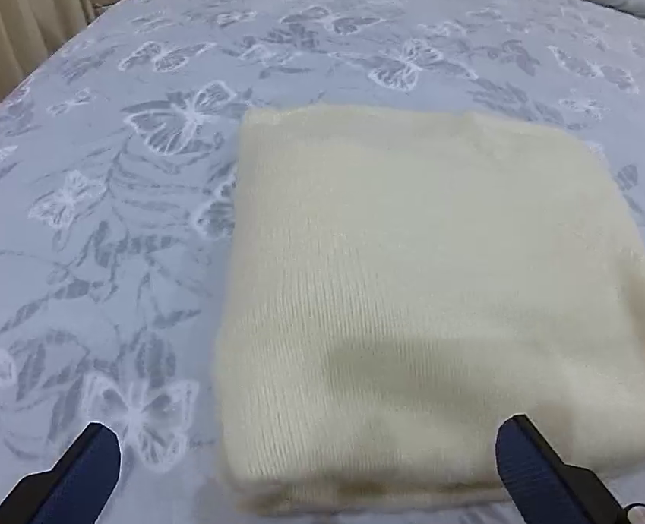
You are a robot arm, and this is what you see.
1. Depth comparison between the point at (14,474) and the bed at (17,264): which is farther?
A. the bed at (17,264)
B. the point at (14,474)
A
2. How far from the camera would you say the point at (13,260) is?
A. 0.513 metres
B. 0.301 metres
B
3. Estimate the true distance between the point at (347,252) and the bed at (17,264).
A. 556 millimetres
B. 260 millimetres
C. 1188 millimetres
B
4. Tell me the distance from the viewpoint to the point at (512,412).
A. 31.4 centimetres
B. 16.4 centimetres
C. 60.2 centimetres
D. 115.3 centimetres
B
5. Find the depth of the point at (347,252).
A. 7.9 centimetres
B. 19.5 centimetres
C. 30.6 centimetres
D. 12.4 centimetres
B
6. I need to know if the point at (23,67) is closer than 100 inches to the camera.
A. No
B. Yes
B
